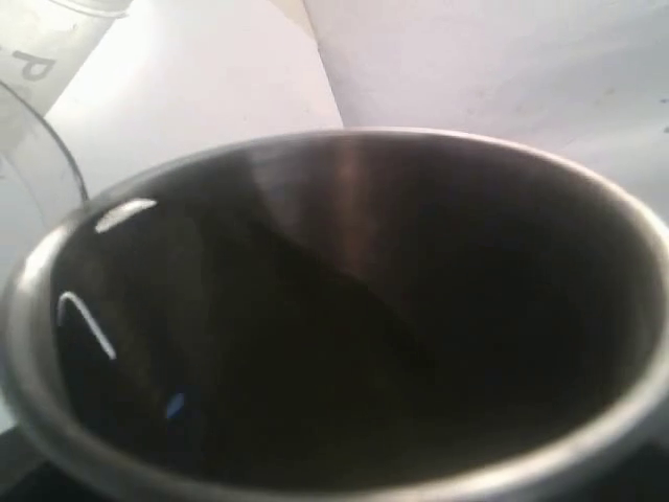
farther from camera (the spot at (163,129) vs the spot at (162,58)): the spot at (162,58)
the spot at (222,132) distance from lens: 22.6 inches
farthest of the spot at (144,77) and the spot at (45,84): the spot at (144,77)
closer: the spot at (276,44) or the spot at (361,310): the spot at (361,310)
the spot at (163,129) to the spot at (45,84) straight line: 8.3 inches
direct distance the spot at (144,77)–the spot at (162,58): 2.7 inches
